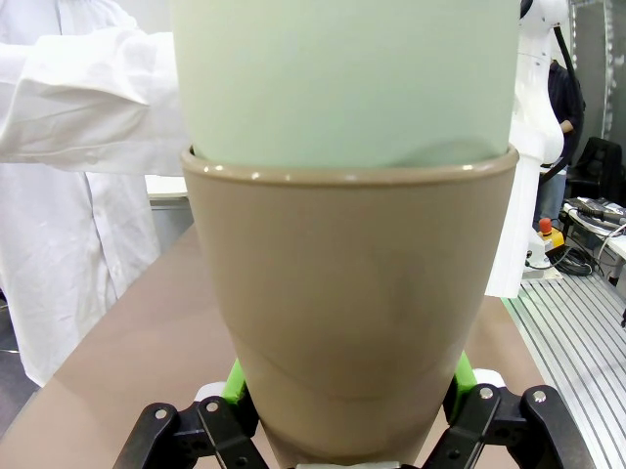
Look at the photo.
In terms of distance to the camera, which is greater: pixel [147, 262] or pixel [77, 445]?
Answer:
pixel [147, 262]
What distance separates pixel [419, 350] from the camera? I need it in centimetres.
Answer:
approximately 7.4 centimetres
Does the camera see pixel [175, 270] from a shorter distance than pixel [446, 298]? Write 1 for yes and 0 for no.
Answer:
0
